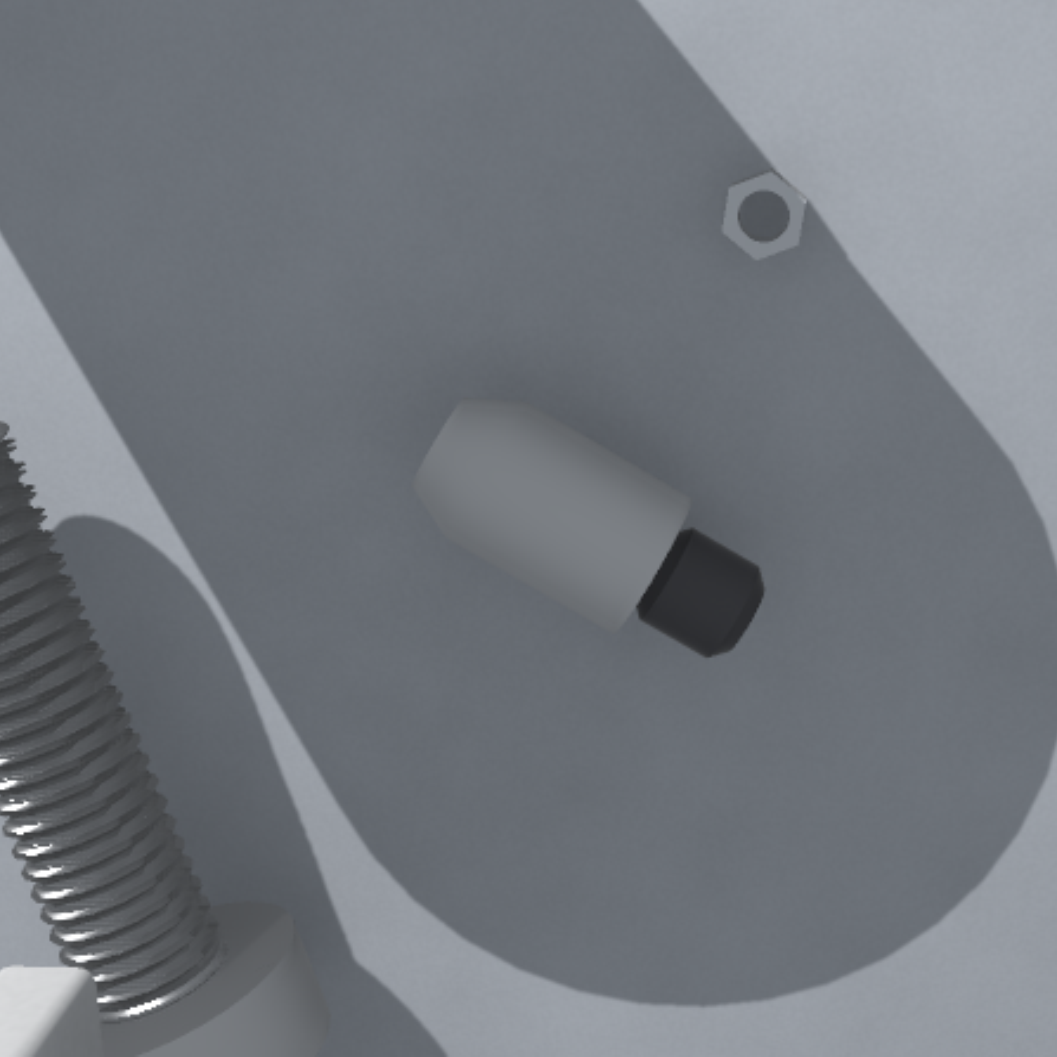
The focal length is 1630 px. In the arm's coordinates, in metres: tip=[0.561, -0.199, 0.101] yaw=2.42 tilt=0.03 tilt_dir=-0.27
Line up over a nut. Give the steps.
Nut: pixel (750, 240)
Spot straight below the gripper: (695, 607)
Gap right in the picture: about 0.006 m
Gap up in the picture: about 0.044 m
Picture right, in the arm's axes = (cos(yaw), sin(yaw)) = (cos(2.42), sin(2.42)) = (-0.751, 0.661)
Picture up, in the arm's axes = (-sin(yaw), cos(yaw)) = (-0.661, -0.751)
Move = gap right * picture right + gap up * picture up = 0.006 * (-0.751, 0.661) + 0.044 * (-0.661, -0.751) = (-0.034, -0.029) m
Target = tip + move = (0.561, -0.199) + (-0.034, -0.029) = (0.527, -0.228) m
Length of the move = sqrt((-0.034)^2 + (-0.029)^2) = 0.045 m
Lined up before moving (within 0.02 m)? 0.045 >= 0.02, so no
